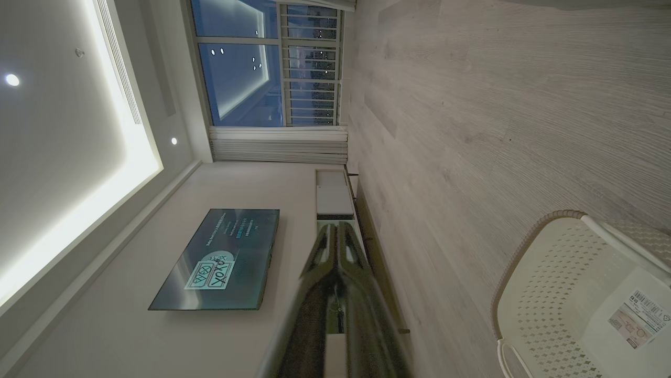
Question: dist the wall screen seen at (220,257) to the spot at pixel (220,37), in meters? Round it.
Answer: 3.3 meters

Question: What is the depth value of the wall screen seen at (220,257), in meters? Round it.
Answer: 2.0 meters

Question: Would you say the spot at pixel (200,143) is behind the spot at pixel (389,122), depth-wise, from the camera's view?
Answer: yes

